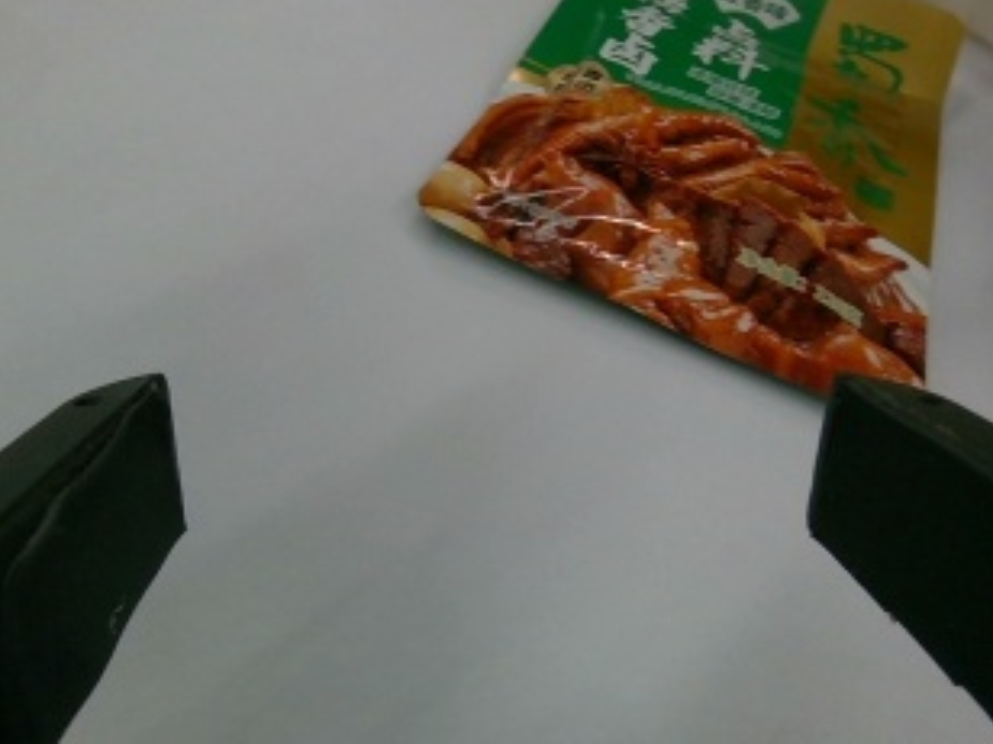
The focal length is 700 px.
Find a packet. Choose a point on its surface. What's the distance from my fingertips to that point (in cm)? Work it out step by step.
Where the fingertips would meet: pixel (485, 404), depth ≈ 11.4 cm
Packet: pixel (694, 165), depth ≈ 24.1 cm
Ahead = object depth − fingertip depth = 24.1 − 11.4 = 12.7 cm
Right of the fingertips ≈ 8.3 cm
Down from the fingertips ≈ -7.4 cm
Total distance = √(ahead² + right² + down²) = √(12.7² + 8.3² + (-7.4)²) = 16.9 cm
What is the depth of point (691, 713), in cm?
15.8
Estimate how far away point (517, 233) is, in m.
0.22
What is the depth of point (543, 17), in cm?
29.8
